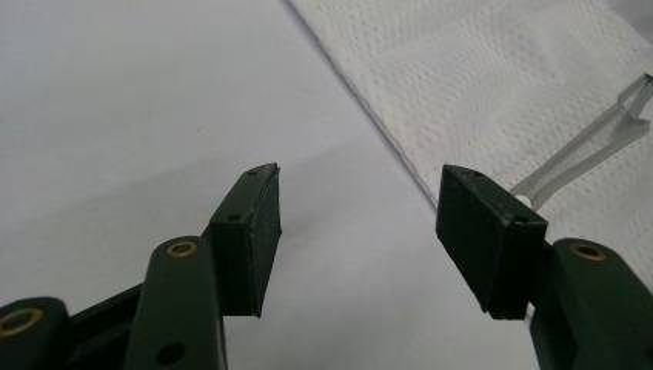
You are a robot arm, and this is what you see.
[request] Depth to pixel [281, 168], please.
[reply] 0.151 meters
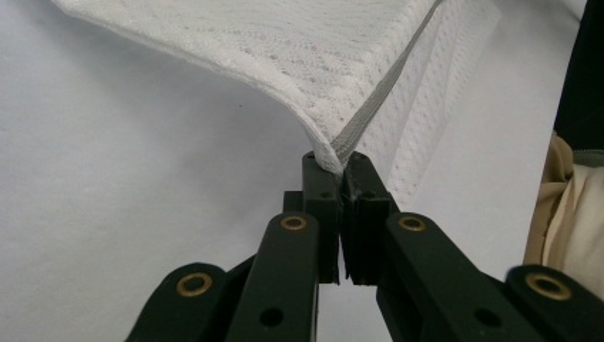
[request] Depth to pixel [278, 181], please.
[reply] 0.137 meters
